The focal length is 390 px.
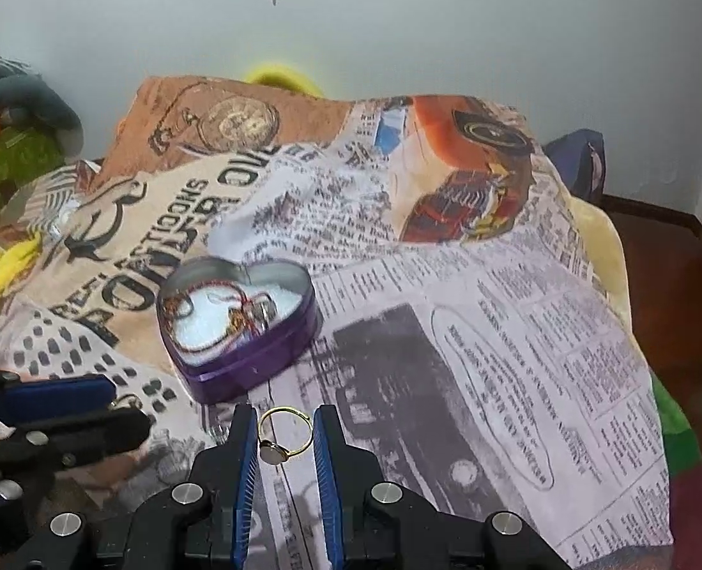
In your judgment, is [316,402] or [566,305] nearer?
[316,402]

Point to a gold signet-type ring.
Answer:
(283,431)

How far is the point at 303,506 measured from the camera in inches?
6.06

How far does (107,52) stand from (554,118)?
1.75 meters

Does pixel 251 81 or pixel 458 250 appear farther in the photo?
pixel 251 81

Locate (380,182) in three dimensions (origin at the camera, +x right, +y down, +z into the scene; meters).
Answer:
(0.032, -0.103, 0.388)

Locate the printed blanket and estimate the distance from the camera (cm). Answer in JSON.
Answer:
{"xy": [483, 315], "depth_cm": 24.9}

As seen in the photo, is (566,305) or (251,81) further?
(251,81)

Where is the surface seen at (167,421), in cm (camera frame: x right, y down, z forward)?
(-10.0, 7.5, 19.1)

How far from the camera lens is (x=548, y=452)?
17.2 cm

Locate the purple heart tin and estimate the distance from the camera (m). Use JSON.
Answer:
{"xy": [250, 369], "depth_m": 0.208}

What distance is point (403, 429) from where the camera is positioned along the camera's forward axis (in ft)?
0.61

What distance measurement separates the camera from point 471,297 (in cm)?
26.0

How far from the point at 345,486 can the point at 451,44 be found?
57.16 inches

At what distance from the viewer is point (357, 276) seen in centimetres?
28.7

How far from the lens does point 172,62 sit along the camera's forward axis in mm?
1212

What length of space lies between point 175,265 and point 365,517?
0.844 feet

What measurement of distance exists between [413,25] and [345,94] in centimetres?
36.7

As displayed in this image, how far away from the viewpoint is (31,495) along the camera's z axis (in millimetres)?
66

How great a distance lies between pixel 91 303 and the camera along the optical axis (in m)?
0.24
